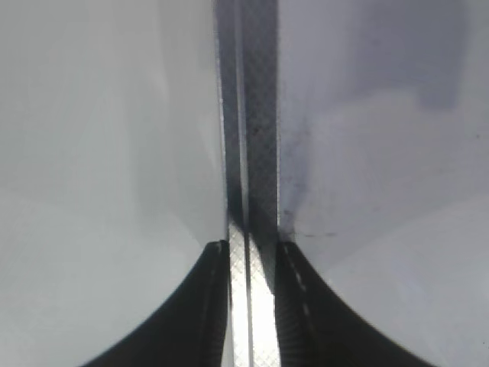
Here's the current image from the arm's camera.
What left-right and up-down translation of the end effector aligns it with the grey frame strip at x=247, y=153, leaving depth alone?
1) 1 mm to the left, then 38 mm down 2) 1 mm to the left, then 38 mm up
2)
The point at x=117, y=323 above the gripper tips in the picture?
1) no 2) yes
1)
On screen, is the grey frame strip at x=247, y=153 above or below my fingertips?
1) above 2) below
1)
